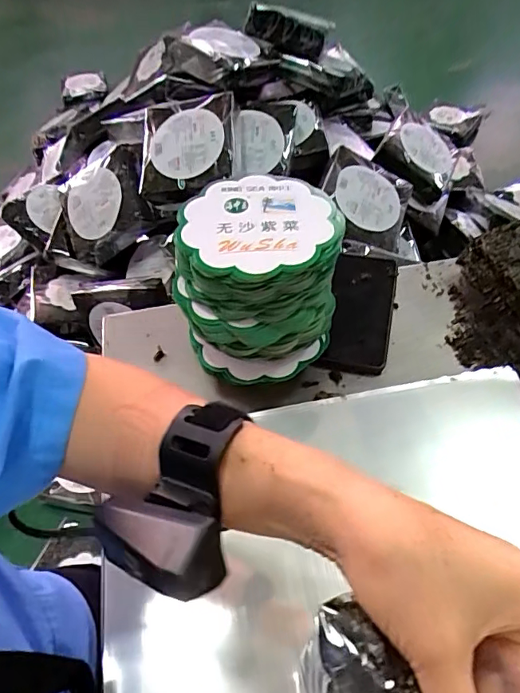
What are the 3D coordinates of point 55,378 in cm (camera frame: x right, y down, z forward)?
(-11.5, 1.8, 28.4)

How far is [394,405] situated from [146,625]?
0.34 meters

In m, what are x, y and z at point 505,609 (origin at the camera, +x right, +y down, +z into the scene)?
(0.094, 0.102, 0.195)

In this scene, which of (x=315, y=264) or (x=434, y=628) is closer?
(x=434, y=628)

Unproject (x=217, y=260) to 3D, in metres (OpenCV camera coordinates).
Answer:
(-0.035, -0.072, 0.419)

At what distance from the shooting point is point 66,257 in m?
1.11

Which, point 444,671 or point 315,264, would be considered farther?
point 315,264

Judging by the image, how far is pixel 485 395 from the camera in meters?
0.50

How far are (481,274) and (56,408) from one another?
1.544 ft

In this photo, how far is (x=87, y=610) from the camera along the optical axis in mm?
414

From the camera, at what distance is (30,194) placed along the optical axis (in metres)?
1.18

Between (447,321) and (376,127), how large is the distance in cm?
89.4

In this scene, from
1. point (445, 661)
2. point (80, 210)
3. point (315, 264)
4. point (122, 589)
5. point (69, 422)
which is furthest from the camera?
point (80, 210)

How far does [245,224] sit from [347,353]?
7.17 inches

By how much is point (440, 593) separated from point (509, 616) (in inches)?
1.08

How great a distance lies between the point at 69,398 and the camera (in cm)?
28.6

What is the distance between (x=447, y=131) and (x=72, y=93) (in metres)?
1.36

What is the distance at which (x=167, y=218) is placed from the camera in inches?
40.56

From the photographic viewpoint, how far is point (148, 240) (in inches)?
42.14

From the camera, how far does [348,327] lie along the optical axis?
54.8 centimetres

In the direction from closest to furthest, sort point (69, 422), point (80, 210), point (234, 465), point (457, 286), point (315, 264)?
point (234, 465) < point (69, 422) < point (315, 264) < point (457, 286) < point (80, 210)

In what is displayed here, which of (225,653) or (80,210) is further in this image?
(80,210)

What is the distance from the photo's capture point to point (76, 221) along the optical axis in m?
1.06
